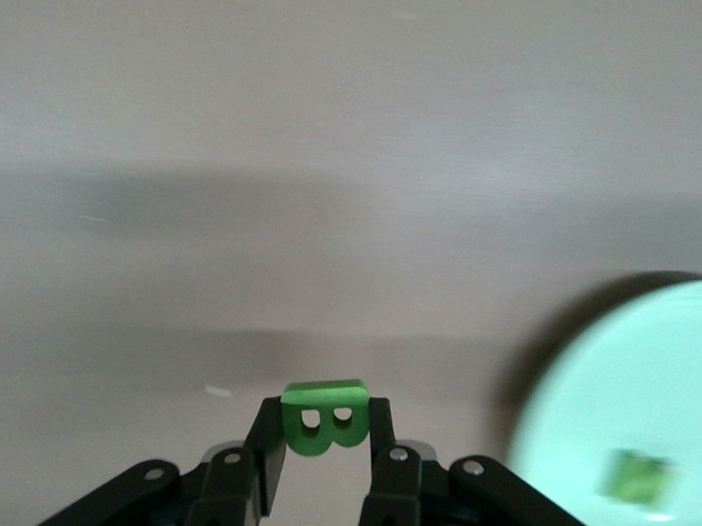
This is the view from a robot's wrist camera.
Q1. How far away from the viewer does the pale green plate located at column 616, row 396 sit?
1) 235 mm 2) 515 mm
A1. 1

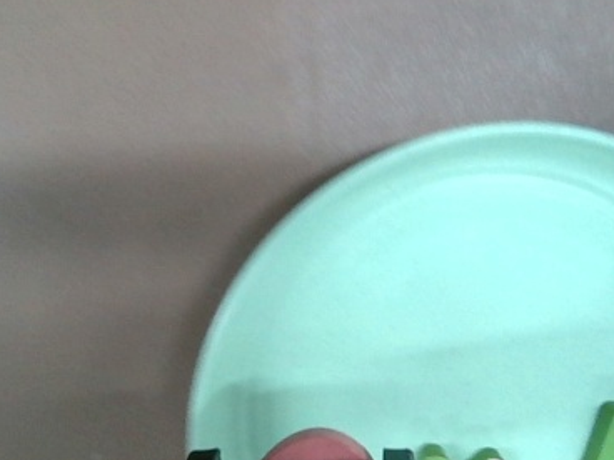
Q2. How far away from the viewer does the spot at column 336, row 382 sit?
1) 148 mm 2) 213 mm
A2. 2

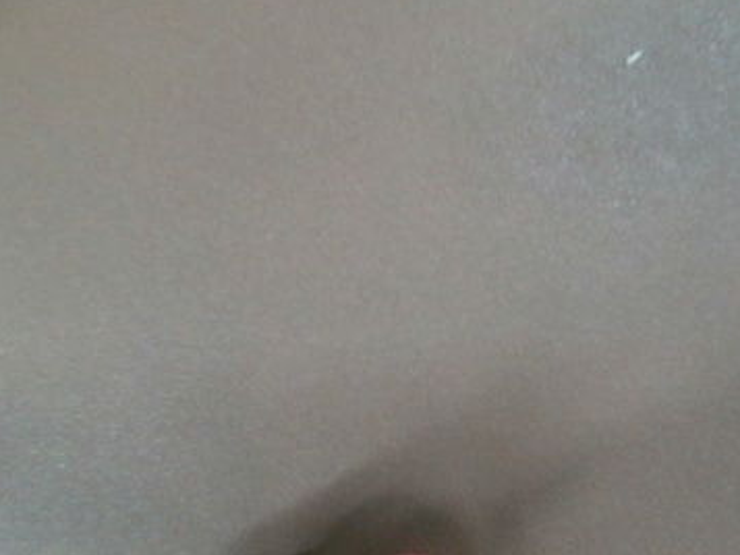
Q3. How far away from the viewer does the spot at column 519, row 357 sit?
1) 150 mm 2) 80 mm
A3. 1

